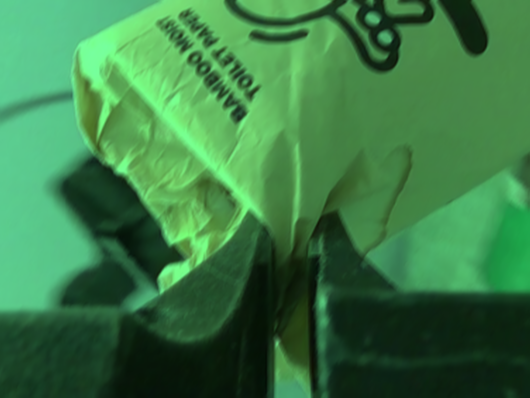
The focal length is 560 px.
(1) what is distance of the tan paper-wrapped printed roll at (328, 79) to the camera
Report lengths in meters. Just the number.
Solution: 0.126
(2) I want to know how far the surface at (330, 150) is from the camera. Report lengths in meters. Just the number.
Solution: 0.124
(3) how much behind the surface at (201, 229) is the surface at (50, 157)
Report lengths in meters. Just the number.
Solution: 0.510
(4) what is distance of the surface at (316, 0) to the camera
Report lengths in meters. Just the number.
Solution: 0.134
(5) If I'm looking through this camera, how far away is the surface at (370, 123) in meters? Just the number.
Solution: 0.129
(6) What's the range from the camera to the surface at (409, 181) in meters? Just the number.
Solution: 0.137
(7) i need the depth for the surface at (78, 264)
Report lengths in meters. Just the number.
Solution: 0.717
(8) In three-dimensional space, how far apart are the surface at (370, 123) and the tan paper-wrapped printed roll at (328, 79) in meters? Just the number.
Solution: 0.014
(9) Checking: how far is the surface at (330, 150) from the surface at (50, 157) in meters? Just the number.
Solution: 0.610
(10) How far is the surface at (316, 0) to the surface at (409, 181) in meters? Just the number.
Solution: 0.051
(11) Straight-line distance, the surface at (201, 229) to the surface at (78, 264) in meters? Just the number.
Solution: 0.597
